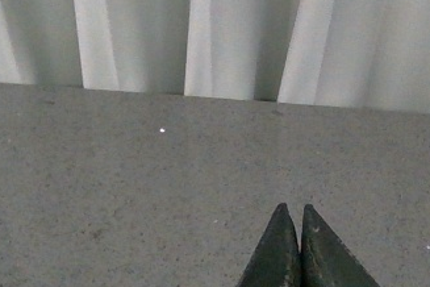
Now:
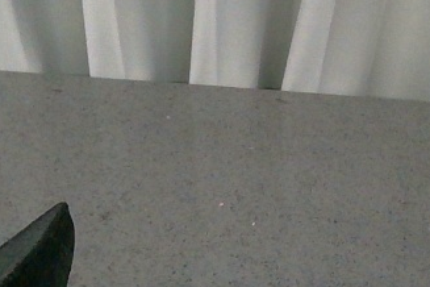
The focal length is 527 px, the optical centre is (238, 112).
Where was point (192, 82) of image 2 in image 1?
[187, 93]
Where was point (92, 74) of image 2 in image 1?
[86, 85]
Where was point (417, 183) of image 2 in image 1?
[415, 198]
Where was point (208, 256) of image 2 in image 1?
[201, 275]
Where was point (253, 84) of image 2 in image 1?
[248, 96]
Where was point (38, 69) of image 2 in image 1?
[31, 80]
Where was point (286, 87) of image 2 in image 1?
[282, 99]
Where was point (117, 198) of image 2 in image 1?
[109, 214]
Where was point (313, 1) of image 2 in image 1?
[309, 12]
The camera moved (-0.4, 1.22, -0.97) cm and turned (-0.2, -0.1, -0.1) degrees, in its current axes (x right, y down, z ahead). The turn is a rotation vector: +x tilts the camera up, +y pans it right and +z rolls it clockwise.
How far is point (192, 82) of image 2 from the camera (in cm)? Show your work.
Same point in image 1: (187, 93)
Lens distortion: small
Corrected for the turn = (187, 93) rotated by (0.2, 0.1, 0.1) degrees = (188, 91)
Disparity in y = 91 - 82 = 9 px, too small to triangulate
Depth: about 68.8 cm
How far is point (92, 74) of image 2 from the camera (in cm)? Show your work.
Same point in image 1: (86, 85)
Lens distortion: small
Corrected for the turn = (86, 85) rotated by (0.2, 0.1, 0.1) degrees = (87, 83)
Disparity in y = 83 - 74 = 9 px, too small to triangulate
Depth: about 69.4 cm
